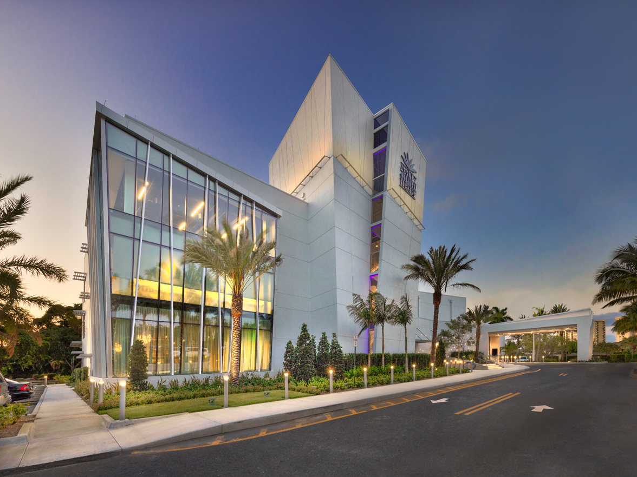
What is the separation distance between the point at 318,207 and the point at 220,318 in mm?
12898

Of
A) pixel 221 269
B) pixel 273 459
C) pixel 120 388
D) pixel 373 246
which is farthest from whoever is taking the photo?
pixel 373 246

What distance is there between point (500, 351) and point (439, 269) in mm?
59040

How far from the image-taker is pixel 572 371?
102 ft

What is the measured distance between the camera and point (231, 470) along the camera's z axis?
22.3ft

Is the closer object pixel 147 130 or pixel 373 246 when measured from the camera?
pixel 147 130

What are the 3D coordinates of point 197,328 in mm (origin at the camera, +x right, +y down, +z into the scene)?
(-7349, 5493, 22069)

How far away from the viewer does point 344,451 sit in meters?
7.85

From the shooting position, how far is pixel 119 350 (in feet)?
60.9

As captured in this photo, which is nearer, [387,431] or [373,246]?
[387,431]

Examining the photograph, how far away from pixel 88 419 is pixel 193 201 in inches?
559

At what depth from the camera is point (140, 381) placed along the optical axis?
55.9ft

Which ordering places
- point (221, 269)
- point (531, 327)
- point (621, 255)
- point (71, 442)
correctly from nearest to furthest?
point (71, 442) < point (221, 269) < point (621, 255) < point (531, 327)

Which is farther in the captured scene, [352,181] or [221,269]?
[352,181]

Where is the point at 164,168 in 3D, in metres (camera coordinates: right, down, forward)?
(-9.59, -4.38, 22.53)

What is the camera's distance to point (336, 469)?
6782mm

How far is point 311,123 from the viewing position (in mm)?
33686

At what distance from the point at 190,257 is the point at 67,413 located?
340 inches

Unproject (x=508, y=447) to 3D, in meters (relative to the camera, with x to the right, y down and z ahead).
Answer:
(4.26, 4.69, 8.08)

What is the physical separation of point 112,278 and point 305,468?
52.6ft

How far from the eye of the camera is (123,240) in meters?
19.6

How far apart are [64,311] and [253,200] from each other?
15012 mm

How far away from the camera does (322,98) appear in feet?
104
